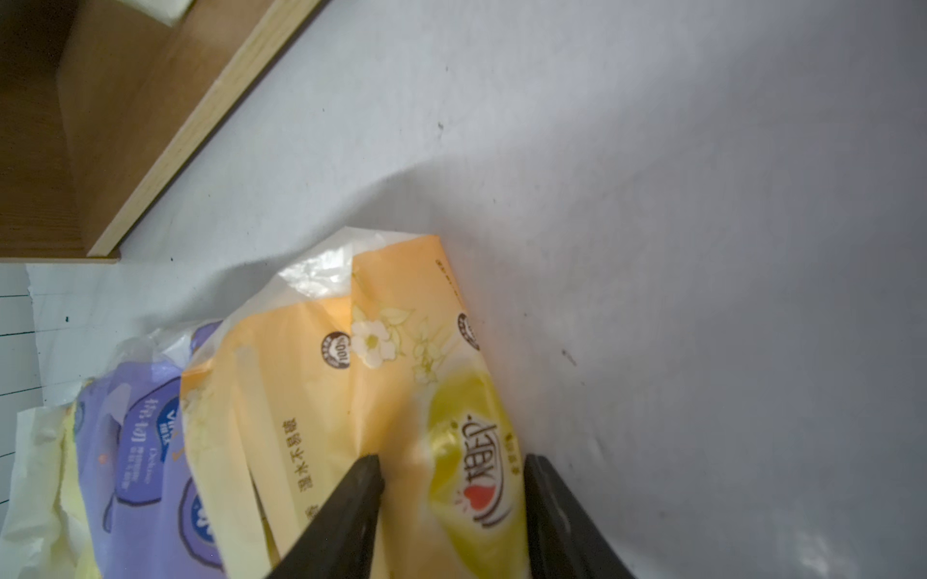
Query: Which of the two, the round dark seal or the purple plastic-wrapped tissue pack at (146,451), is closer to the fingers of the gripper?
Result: round dark seal
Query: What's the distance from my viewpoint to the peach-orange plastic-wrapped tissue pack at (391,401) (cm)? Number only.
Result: 7.9
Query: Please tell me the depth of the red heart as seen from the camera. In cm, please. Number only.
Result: 7.4
